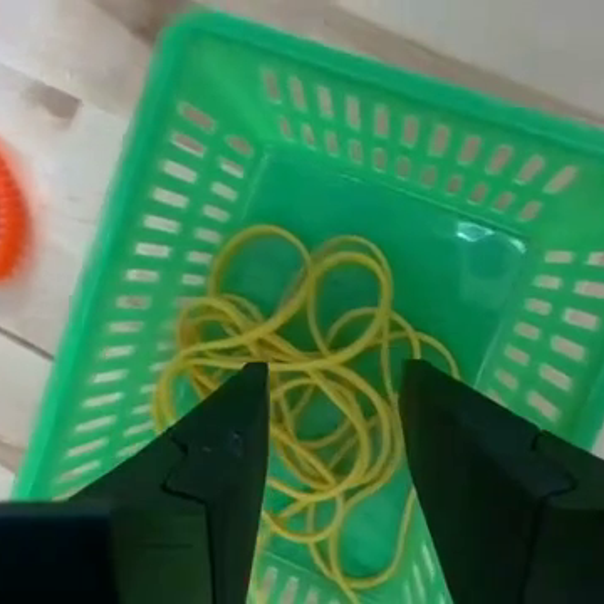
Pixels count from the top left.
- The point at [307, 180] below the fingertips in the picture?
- No.
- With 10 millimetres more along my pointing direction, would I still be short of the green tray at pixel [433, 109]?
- Yes.
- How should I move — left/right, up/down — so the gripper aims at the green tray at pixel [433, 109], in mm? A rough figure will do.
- 18 millimetres to the right and 53 millimetres up in the end effector's frame.
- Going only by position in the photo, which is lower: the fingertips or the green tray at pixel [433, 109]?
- The fingertips are lower in the photo.
